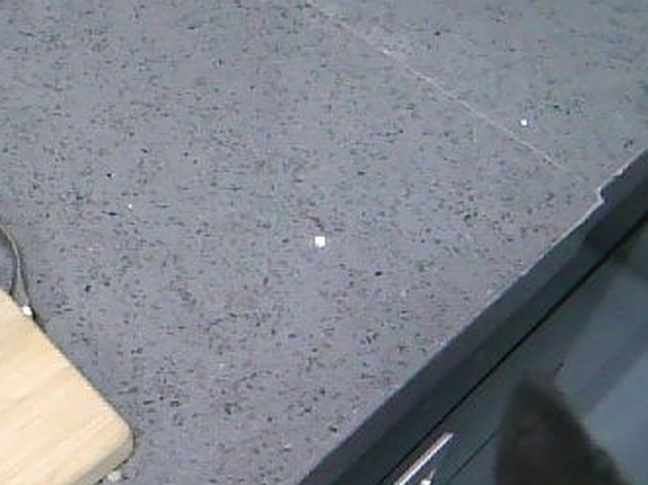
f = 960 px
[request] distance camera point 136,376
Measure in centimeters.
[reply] approximately 34.6cm
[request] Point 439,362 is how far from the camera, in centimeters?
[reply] approximately 37.4cm
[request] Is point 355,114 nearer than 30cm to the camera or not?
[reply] nope
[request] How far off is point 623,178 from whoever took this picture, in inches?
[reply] approximately 17.4in
